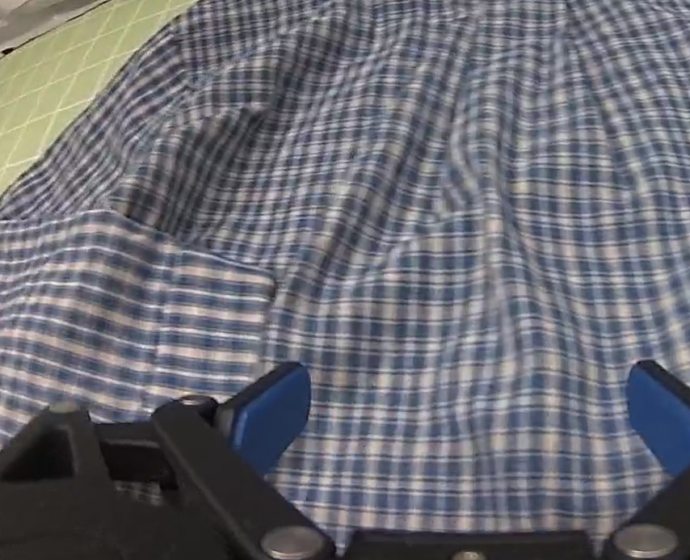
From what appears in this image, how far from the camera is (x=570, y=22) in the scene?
0.903ft

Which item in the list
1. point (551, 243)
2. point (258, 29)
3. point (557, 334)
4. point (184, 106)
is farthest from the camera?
point (258, 29)

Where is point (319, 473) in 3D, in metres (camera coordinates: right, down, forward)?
(-0.011, 0.066, 0.201)

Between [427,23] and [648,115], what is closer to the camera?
[648,115]

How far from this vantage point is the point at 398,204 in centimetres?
24.6

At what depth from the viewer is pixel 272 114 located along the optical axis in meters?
0.31

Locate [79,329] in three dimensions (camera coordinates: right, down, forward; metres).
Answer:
(-0.115, 0.023, 0.241)

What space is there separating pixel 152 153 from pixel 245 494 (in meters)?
0.23

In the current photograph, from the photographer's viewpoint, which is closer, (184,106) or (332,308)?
(332,308)

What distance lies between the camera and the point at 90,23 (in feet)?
1.65

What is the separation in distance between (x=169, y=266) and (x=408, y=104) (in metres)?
0.13

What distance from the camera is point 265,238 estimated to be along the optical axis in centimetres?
26.0

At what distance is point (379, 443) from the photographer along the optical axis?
0.20 meters

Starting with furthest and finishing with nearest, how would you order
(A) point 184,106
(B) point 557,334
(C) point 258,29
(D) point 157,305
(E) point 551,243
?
(C) point 258,29
(A) point 184,106
(D) point 157,305
(E) point 551,243
(B) point 557,334

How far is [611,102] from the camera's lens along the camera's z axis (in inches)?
9.51

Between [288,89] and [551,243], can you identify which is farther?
[288,89]

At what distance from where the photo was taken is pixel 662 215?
0.21m

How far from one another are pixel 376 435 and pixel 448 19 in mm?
227

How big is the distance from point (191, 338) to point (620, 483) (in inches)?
6.54

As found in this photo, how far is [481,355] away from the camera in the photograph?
0.20m

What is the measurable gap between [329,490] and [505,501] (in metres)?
0.06

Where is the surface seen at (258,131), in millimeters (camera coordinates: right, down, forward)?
(-47, -76, 307)

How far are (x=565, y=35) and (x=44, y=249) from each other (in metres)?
0.28
